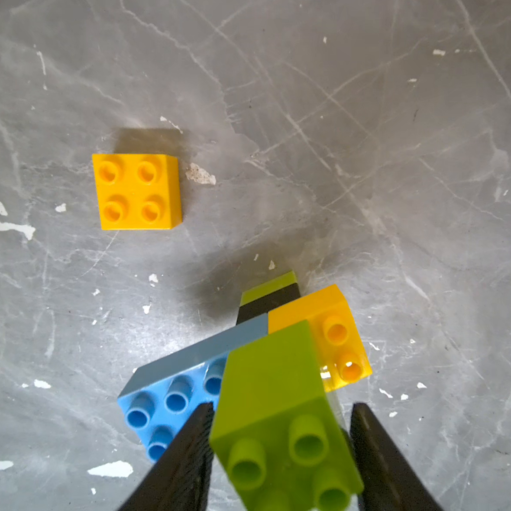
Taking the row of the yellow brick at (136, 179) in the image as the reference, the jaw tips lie below it.
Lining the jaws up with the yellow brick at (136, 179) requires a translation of 6.5 cm left and 5.7 cm up.
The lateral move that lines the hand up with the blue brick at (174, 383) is 4.2 cm left.
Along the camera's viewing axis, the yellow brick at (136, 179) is 13.0 cm out.
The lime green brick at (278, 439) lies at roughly 7.0 cm from the camera.
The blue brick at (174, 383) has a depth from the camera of 11.4 cm.
